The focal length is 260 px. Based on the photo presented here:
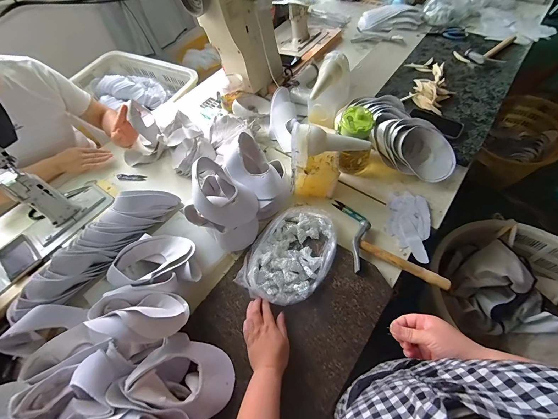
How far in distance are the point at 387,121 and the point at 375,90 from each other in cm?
30.7

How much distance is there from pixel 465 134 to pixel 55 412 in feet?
3.940

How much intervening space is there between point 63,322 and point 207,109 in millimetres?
803

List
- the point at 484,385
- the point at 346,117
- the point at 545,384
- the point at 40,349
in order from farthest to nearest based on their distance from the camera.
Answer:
the point at 346,117, the point at 40,349, the point at 484,385, the point at 545,384

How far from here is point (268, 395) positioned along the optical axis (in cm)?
43.2

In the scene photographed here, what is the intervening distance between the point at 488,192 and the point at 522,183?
159 millimetres

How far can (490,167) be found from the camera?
4.559 ft

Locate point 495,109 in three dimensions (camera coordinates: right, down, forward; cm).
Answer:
(69.7, -32.0, 84.8)

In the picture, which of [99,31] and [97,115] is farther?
[99,31]

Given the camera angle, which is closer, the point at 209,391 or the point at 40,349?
the point at 209,391

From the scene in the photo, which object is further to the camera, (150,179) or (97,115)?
(97,115)

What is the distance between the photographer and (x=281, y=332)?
53.9cm

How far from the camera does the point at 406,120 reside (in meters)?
0.745

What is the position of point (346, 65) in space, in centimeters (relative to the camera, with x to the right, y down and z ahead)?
(20.5, -43.5, 80.0)

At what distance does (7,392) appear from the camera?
492 millimetres

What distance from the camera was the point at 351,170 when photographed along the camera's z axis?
0.798 m

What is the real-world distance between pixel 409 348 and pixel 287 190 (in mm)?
457

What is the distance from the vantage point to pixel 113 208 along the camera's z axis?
682 mm

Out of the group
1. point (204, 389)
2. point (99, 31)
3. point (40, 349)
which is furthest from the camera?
point (99, 31)

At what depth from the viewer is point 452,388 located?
0.233m

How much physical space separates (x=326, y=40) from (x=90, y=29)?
142.2cm

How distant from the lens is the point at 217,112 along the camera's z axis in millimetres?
1012

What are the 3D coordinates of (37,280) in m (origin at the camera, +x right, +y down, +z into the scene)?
(-0.547, 0.161, 0.598)
